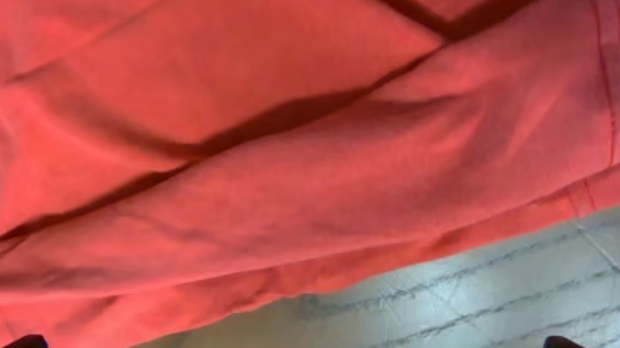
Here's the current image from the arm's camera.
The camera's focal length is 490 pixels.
(1) Does the camera see the point at (74, 179) at a greater distance than the point at (306, 109)? (Y/N)
Solution: Y
(2) The point at (310, 183) — depth? Use millimetres.
Solution: Around 223 mm.
(3) Under 80 mm from the camera, the point at (522, 248)? (Y/N)
Solution: N
(4) quick q: the point at (6, 26) under 150 mm from the cam? (Y/N)
Solution: N
(5) From where this photo was taken, how far away is the point at (126, 139)? Use millimetres.
Solution: It's about 253 mm away.
(6) What's the distance to the point at (223, 117) from the camera position? Use millimetres.
Solution: It's roughly 231 mm from the lens.
